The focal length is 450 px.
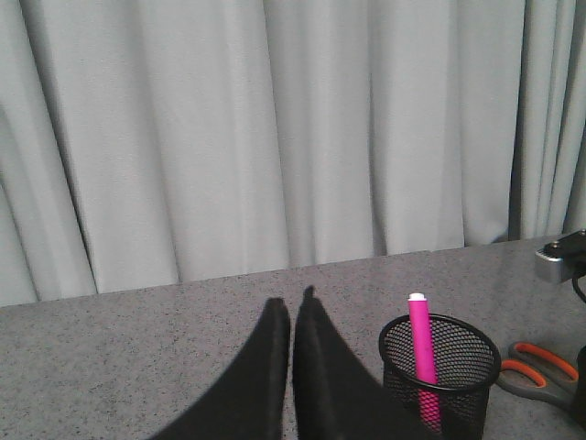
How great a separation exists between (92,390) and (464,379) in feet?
1.125

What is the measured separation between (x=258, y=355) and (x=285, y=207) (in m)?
0.561

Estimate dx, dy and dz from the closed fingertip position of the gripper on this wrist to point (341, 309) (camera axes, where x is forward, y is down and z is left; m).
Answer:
(0.446, 0.101, -0.059)

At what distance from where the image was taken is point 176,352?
1.616ft

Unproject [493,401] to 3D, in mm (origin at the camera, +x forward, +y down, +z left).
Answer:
(423, 185, -185)

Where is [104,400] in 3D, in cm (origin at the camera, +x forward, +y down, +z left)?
(43.1, 18.7, 17.8)

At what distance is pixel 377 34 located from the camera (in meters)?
0.606

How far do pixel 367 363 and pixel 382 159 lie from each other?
1.000ft

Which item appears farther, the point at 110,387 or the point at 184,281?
the point at 184,281

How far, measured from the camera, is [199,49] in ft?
1.816

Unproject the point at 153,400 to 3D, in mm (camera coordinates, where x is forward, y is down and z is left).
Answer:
(430, 187, 132)

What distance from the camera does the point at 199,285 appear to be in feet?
2.035

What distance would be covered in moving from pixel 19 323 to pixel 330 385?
1.940 feet

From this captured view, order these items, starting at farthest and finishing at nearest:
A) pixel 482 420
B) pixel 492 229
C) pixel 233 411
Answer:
pixel 492 229 → pixel 482 420 → pixel 233 411

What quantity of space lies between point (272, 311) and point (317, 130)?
0.516 meters

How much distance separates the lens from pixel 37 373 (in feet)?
1.532

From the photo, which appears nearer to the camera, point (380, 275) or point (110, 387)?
point (110, 387)

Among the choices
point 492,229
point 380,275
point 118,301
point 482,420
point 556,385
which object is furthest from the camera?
point 492,229

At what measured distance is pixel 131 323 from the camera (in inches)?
21.35

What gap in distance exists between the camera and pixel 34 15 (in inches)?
19.10

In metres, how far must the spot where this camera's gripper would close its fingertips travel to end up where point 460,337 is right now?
0.301

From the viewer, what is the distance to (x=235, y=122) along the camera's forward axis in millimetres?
558

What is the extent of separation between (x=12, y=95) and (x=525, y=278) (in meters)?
0.675

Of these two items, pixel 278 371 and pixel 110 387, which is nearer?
pixel 278 371

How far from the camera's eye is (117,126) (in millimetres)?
536

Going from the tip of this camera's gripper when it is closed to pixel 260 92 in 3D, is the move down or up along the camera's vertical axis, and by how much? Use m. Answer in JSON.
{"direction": "up", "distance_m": 0.168}

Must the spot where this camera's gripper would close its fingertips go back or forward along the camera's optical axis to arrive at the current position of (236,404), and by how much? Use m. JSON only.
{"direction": "back", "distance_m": 0.049}
